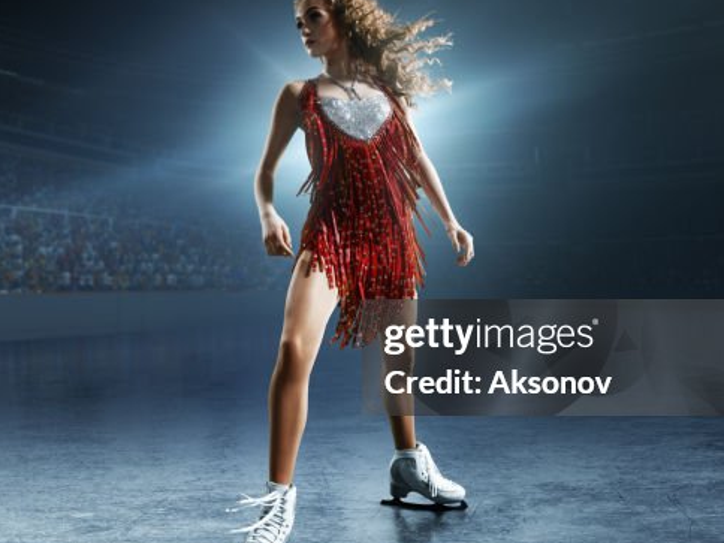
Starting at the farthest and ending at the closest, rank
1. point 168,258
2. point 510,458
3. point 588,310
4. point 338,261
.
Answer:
1. point 168,258
2. point 588,310
3. point 510,458
4. point 338,261

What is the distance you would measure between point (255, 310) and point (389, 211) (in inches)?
678

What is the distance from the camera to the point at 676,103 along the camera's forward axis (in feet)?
61.3

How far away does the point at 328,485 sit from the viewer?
3.49m

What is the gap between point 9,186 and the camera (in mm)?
17512

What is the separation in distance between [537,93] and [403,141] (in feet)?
55.3

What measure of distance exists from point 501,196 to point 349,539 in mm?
23718

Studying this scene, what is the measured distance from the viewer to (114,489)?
3.28 m

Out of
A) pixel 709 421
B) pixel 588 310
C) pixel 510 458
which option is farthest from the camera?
pixel 588 310

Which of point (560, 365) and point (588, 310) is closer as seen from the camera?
point (560, 365)

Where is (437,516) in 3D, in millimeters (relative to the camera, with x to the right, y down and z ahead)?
(231, 790, 3017)

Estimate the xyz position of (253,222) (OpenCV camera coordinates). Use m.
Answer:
(-2.81, -1.27, 22.96)

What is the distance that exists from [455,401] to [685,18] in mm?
12675

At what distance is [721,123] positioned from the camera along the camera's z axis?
2298 centimetres

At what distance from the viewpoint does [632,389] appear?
6962 millimetres

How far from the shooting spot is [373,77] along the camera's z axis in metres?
2.88

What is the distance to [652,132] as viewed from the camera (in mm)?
22483

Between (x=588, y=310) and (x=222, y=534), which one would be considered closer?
(x=222, y=534)

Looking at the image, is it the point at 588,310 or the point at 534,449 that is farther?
the point at 588,310

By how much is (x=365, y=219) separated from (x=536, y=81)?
1679cm

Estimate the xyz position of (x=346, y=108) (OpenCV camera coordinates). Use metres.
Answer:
(-0.05, -0.50, 2.74)

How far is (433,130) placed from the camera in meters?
23.4

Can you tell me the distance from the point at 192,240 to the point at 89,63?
460 cm
